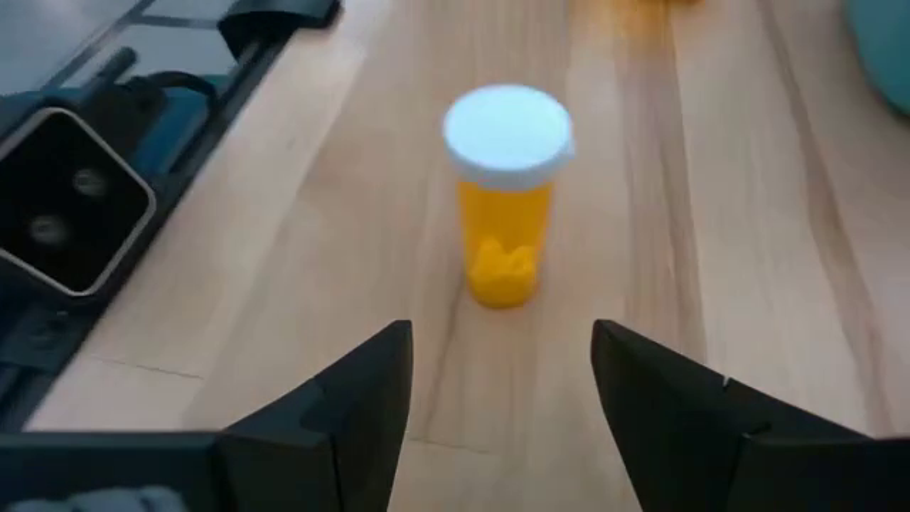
Operator: Quick one: gripper-relative move to the blue bin @ 886,41, all three components?
Robot: right by 149 millimeters, up by 71 millimeters, forward by 92 millimeters
Operator: From the camera's perspective on the wrist, up or down to point at the orange medicine bottle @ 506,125?
Robot: up
